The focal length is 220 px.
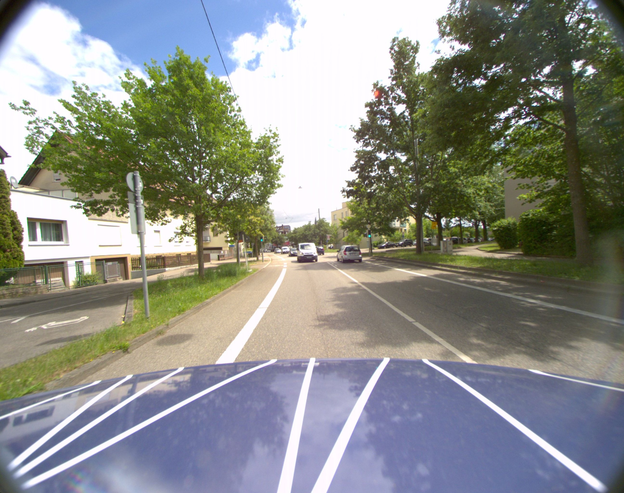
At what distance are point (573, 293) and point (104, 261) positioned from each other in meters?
25.9

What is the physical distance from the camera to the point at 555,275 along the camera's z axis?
7289 mm

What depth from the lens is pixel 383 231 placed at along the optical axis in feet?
101

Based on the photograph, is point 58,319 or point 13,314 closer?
point 58,319

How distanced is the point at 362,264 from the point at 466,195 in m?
8.74

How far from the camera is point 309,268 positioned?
16602 mm

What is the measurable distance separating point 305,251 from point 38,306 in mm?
16844

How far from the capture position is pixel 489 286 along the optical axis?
8092mm

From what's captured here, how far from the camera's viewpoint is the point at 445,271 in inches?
453

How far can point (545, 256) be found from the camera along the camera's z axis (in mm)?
12793

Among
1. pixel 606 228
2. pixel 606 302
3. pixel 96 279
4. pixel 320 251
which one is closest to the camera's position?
pixel 606 302

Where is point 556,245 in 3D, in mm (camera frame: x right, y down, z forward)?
(14689, -205, 13205)

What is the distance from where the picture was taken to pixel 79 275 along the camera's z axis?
49.5 ft

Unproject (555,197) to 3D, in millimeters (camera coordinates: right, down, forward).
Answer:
(12721, -2681, 11525)

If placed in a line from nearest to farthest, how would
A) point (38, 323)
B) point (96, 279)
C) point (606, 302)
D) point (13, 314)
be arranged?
point (606, 302) → point (38, 323) → point (13, 314) → point (96, 279)

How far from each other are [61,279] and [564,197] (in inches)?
1085

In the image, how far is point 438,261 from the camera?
13.8 m

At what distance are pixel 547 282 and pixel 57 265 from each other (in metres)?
24.9

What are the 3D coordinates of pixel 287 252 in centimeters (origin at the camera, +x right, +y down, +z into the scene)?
(-645, 88, 5460)

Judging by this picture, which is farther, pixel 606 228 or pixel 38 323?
pixel 606 228

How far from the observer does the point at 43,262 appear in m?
13.2

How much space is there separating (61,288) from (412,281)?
18994mm

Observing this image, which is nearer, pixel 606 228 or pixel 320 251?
pixel 606 228
